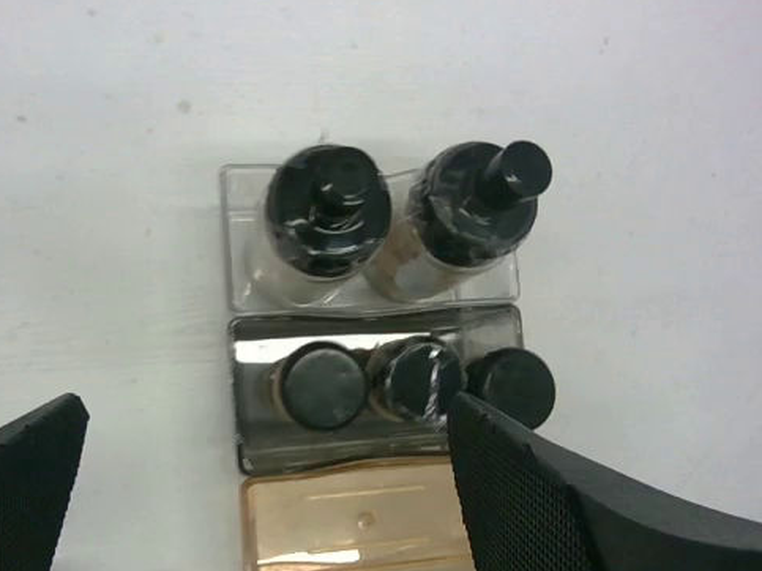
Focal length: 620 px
- How far forward of the tool tip is the tan tray @ (347, 541), along the tool axis? No need to be exact.
- About 76 mm, forward only.
- Is the tan tray @ (347, 541) positioned to the left or right of the gripper in this frame?
- Confirmed: right.
- Does the direction the gripper faces take it within 20 mm of the black-capped jar @ (322, 223)?
- No
